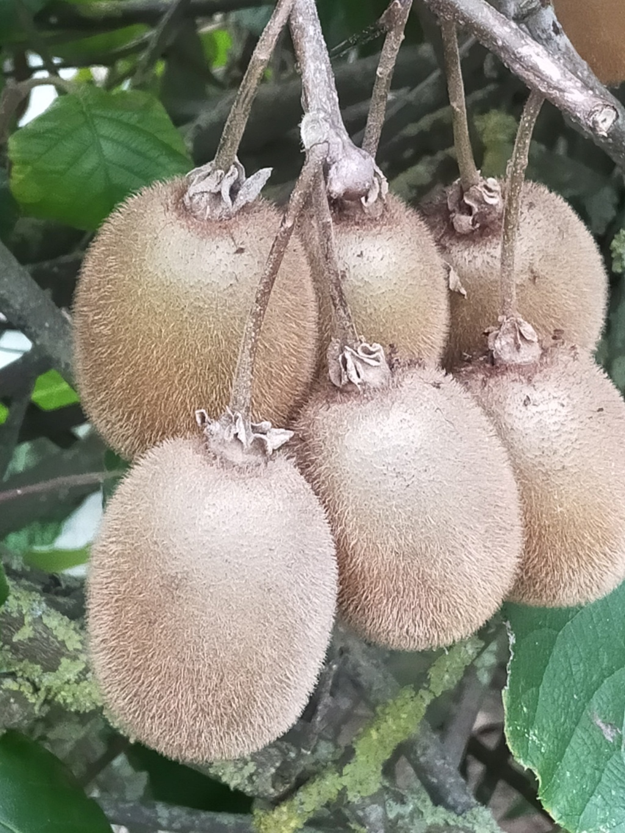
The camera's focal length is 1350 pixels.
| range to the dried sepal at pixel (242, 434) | 11 in |
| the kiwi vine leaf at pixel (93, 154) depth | 16 in |
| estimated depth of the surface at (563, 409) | 12 in |
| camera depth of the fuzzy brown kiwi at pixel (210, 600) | 10 in |
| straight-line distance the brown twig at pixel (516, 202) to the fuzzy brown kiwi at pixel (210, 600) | 4 in |
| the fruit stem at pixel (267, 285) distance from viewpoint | 10 in |
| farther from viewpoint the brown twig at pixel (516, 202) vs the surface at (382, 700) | the surface at (382, 700) |
